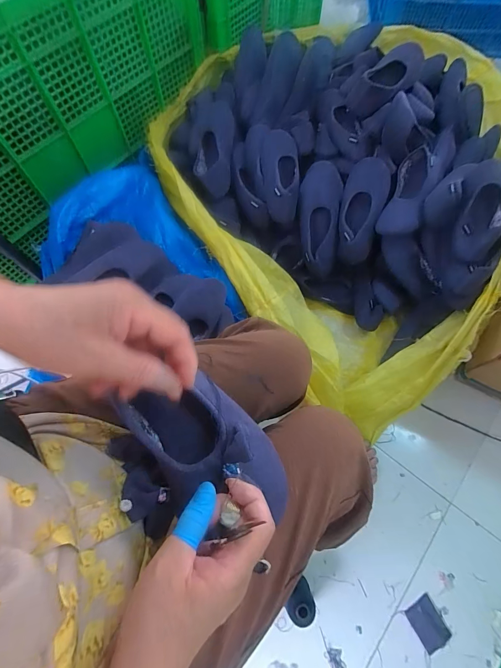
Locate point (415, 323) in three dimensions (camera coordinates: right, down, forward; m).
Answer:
(0.430, -0.028, 0.839)

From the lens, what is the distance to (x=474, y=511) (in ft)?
2.402

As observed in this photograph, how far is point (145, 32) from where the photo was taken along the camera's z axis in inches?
31.88

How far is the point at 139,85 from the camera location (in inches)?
34.30

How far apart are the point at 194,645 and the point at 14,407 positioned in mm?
295

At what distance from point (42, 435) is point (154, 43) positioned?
3.332ft

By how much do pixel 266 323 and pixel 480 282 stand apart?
1.783 ft

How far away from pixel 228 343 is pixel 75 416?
0.179 m

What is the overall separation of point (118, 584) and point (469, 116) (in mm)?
1183

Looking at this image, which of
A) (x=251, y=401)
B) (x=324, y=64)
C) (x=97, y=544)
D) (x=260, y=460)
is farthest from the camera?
(x=324, y=64)

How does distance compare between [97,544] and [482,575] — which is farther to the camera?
[482,575]

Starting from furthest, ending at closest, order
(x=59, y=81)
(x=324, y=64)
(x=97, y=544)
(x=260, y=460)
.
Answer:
(x=324, y=64)
(x=59, y=81)
(x=260, y=460)
(x=97, y=544)

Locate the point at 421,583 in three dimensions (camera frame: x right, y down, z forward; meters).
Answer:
(0.361, 0.528, 0.682)

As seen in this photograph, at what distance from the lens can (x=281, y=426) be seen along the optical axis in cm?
36.8

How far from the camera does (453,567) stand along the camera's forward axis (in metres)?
0.696

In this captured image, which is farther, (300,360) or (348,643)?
(348,643)

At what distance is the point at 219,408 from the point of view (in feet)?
1.032

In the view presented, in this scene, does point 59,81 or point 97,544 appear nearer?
point 97,544

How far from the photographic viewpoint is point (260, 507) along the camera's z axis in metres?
0.242

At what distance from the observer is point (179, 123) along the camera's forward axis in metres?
1.043

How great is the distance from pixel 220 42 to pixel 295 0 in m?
0.504

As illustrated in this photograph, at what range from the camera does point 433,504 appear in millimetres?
738

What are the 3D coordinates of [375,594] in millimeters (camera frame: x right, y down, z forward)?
(261, 545, 674)
